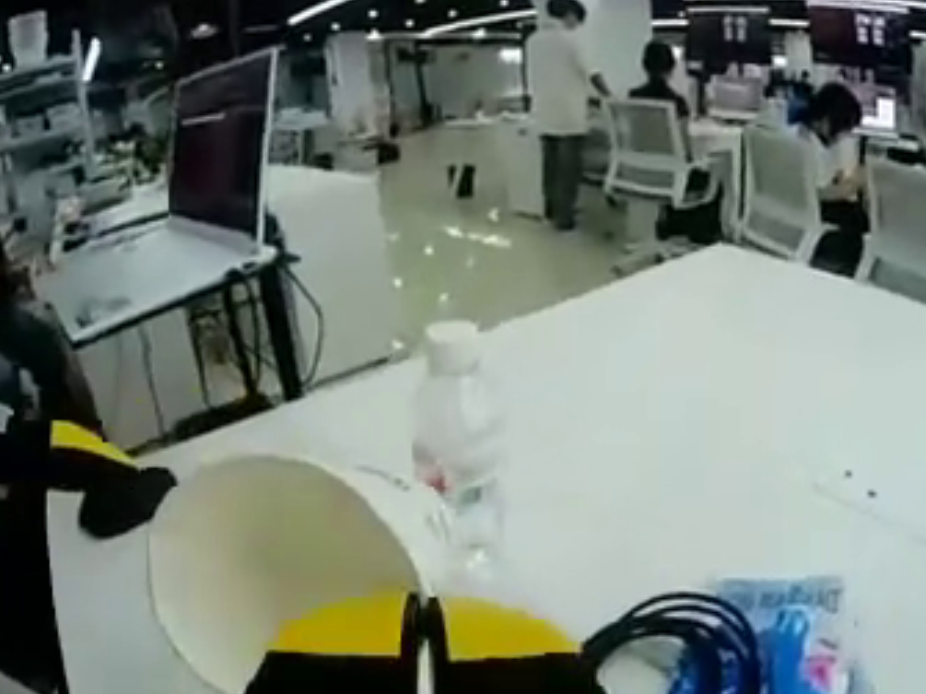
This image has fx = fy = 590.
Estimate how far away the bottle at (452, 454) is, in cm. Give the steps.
Real size ≈ 5.5 cm
Edge pixels: (413, 454), (501, 454)
Size in the image = 501 - 413 = 88 px
Depth = focal length · real size / size in the image = 590 · 5.5 / 88 = 36.9 cm
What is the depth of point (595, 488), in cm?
46.3
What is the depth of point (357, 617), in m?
0.096
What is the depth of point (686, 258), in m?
0.970
